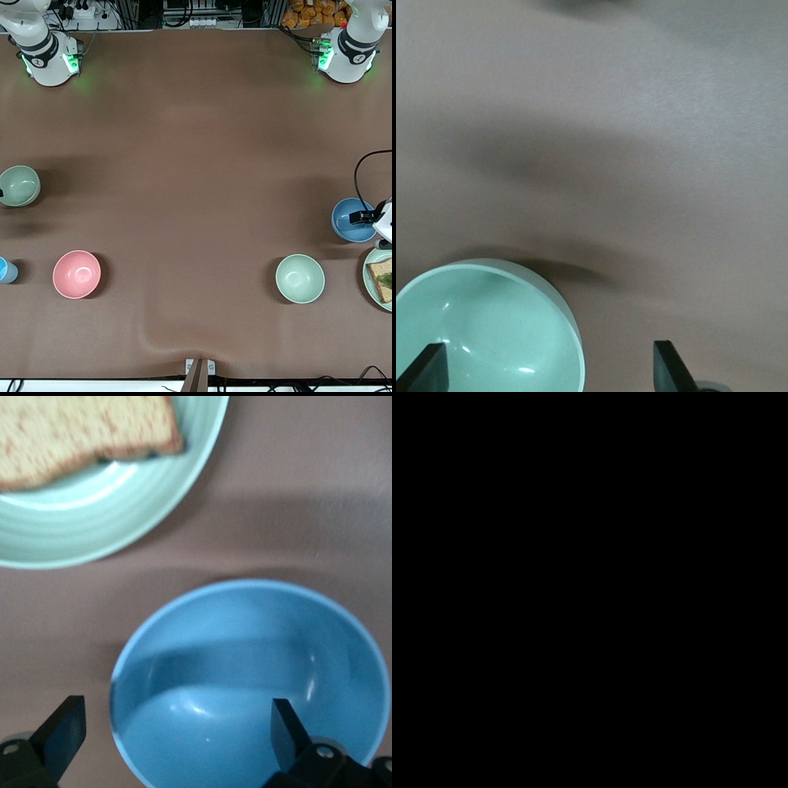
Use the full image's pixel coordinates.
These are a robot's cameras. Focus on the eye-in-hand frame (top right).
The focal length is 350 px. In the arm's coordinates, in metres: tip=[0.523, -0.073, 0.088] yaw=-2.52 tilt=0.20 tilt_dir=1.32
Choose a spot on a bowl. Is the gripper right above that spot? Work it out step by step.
Bowl: at (492, 354)
Going straight down, the gripper lands at: (579, 268)
Gap right in the image ≈ -0.069 m
Gap up in the image ≈ -0.074 m
Image right, in the arm's axes = (cos(yaw), sin(yaw)) = (cos(-2.52), sin(-2.52)) = (-0.813, -0.582)
Image up, in the arm's axes = (-sin(yaw), cos(yaw)) = (0.582, -0.813)
Move = gap right × image right + gap up × image up = -0.069 × (-0.813, -0.582) + (-0.074) × (0.582, -0.813) = (0.013, 0.100) m
Target = tip + move = (0.523, -0.073) + (0.013, 0.100) = (0.536, 0.027) m
Length of the move = √(0.013² + 0.100²) = 0.101 m
Lined up (within 0.02 m)? 0.101 ≥ 0.02, so no
